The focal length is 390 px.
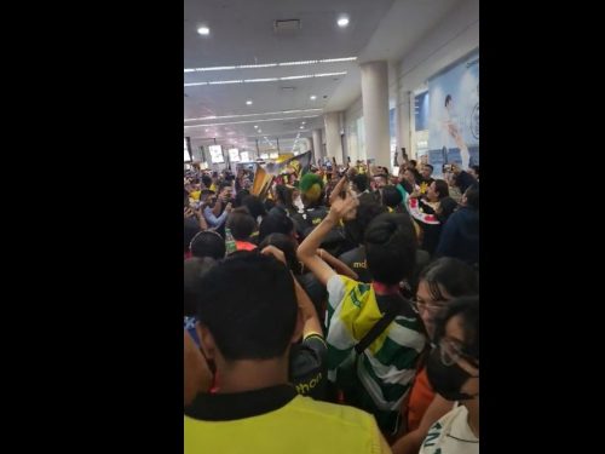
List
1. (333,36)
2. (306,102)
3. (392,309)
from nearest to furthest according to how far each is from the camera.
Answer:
(392,309) → (333,36) → (306,102)

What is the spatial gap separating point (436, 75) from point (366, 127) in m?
1.72

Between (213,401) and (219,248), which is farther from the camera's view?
(219,248)

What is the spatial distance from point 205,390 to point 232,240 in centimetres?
79

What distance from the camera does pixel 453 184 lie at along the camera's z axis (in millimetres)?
2949

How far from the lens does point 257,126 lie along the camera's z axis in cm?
1126

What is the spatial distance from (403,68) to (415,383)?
18.5ft

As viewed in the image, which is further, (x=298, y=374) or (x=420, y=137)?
(x=420, y=137)

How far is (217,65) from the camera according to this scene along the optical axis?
2852mm

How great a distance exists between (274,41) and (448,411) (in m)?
2.80

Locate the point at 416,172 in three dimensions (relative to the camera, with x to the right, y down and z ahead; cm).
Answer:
(99, -47, 333)

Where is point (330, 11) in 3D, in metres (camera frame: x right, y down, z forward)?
(0.19, -1.45, 2.62)

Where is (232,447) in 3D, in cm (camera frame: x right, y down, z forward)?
(-11, 36, 64)

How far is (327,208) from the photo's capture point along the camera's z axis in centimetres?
192

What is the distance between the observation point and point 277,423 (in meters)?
0.65

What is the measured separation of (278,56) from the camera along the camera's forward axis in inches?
124

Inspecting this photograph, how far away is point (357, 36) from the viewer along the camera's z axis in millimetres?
3345

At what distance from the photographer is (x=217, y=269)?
71 centimetres

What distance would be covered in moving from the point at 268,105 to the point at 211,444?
610cm

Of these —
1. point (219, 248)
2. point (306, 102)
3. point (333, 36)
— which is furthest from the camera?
point (306, 102)

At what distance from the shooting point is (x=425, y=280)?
0.80m

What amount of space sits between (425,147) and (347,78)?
1476mm

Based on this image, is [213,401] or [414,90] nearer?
[213,401]
